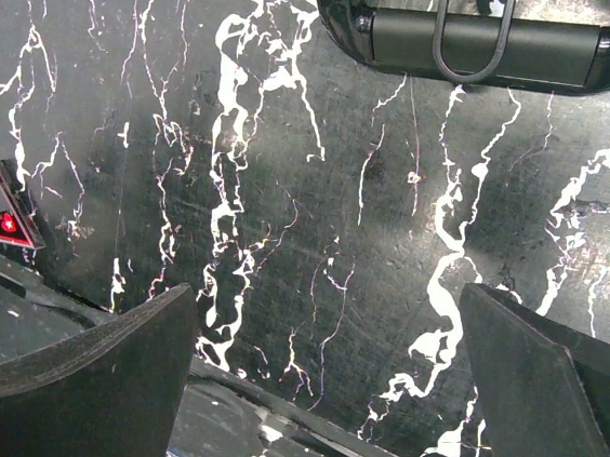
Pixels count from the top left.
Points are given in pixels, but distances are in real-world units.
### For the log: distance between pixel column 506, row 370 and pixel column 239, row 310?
21.2 centimetres

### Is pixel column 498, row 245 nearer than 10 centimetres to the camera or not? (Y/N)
N

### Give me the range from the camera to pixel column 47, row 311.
38.5 centimetres

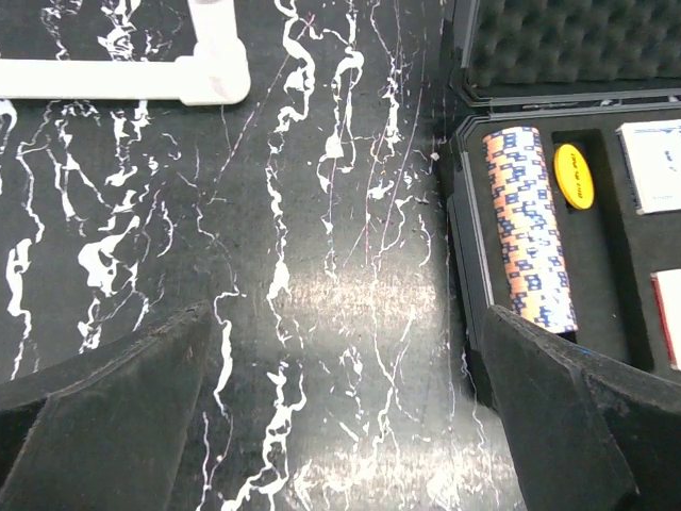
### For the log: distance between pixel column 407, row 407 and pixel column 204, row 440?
14.2 centimetres

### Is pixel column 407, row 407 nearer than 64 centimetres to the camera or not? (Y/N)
Y

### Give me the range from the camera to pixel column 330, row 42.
37.1 centimetres

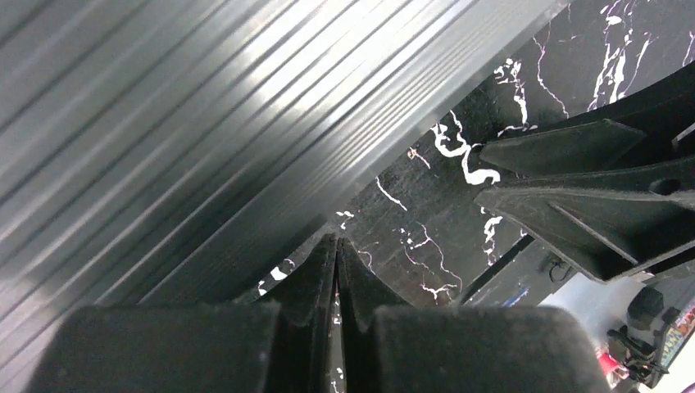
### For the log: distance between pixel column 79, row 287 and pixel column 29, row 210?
3.3 centimetres

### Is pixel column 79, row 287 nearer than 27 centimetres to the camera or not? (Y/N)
Y

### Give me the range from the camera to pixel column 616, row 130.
18.0 centimetres

